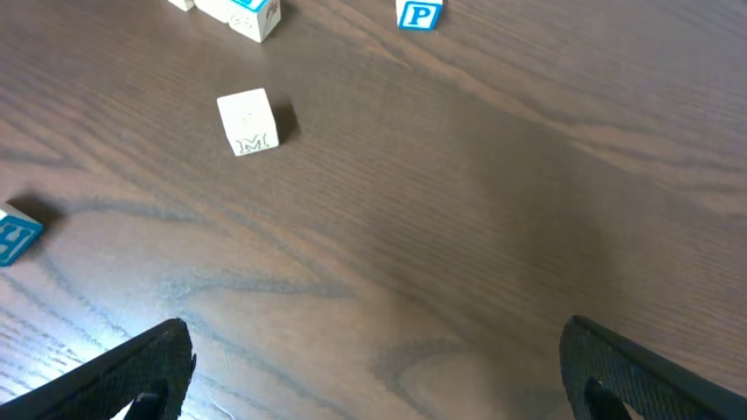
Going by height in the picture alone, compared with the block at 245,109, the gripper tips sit lower.
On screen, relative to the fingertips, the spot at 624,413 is lower.
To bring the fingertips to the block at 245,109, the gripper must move 8 centimeters to the left, 3 centimeters up and 17 centimeters forward.
